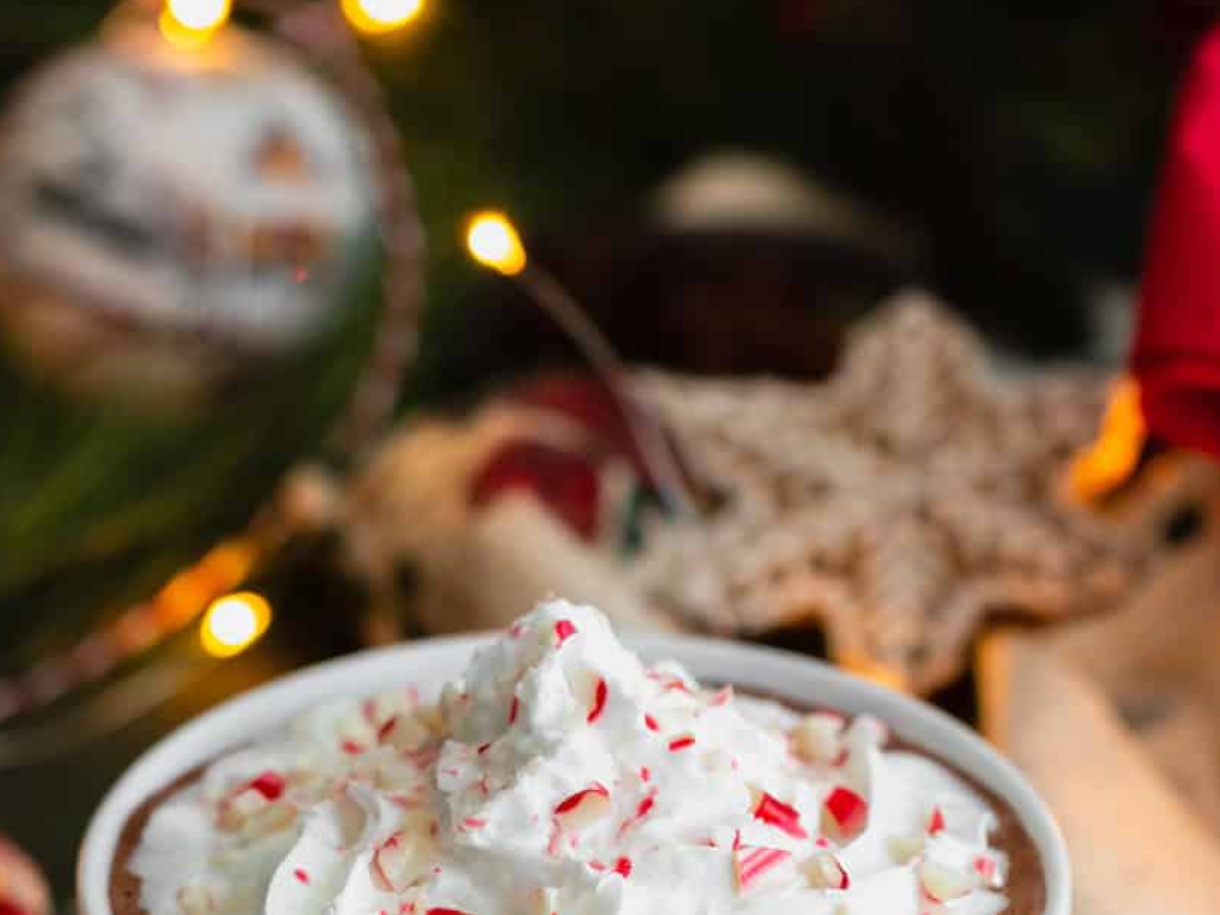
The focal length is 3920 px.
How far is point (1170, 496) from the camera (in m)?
0.58
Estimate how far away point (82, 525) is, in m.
0.66
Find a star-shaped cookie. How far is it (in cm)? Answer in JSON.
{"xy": [882, 499], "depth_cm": 58.5}
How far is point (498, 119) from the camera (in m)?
0.78
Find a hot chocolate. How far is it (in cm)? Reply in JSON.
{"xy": [576, 887], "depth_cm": 41.7}
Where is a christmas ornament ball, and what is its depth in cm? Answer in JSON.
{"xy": [165, 214], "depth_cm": 65.4}
